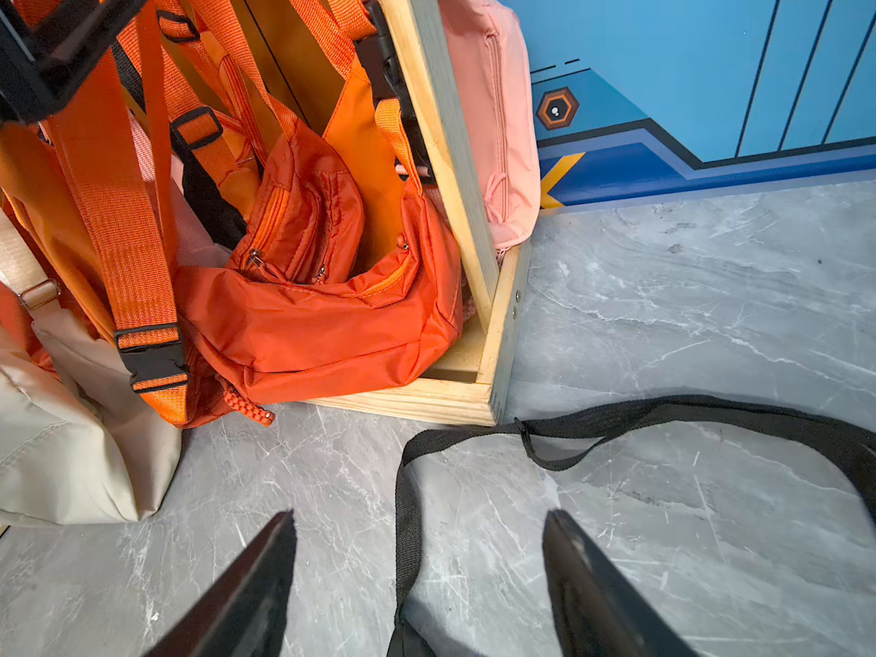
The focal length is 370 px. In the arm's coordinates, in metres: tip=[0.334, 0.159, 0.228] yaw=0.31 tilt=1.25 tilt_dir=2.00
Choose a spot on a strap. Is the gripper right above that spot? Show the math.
Strap: at (841, 441)
Spot straight below the gripper: (530, 636)
Error right in the picture ~ 0.217 m
Error up in the picture ~ 0.086 m
Picture right, in the arm's axes = (cos(yaw), sin(yaw)) = (cos(0.31), sin(0.31)) = (0.952, 0.305)
Picture up, in the arm's axes = (-sin(yaw), cos(yaw)) = (-0.305, 0.952)
Move = error right * picture right + error up * picture up = 0.217 * (0.952, 0.305) + 0.086 * (-0.305, 0.952) = (0.180, 0.148) m
Target = tip + move = (0.334, 0.159) + (0.180, 0.148) = (0.514, 0.307) m
Length of the move = sqrt(0.180**2 + 0.148**2) = 0.233 m
Lined up (within 0.02 m)? 0.233 >= 0.02, so no
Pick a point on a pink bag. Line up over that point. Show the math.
Pink bag: at (483, 33)
Spot straight below the gripper: (530, 636)
Error right in the picture ~ 0.060 m (measured parallel to the ground, though from here the point appears left of the landing spot)
Error up in the picture ~ 0.367 m
Picture right, in the arm's axes = (cos(yaw), sin(yaw)) = (cos(0.31), sin(0.31)) = (0.952, 0.305)
Picture up, in the arm's axes = (-sin(yaw), cos(yaw)) = (-0.305, 0.952)
Move = error right * picture right + error up * picture up = 0.060 * (0.952, 0.305) + 0.367 * (-0.305, 0.952) = (-0.055, 0.368) m
Target = tip + move = (0.334, 0.159) + (-0.055, 0.368) = (0.279, 0.527) m
Length of the move = sqrt((-0.055)**2 + 0.368**2) = 0.372 m
Already lined up (within 0.02 m)? 0.372 >= 0.02, so no
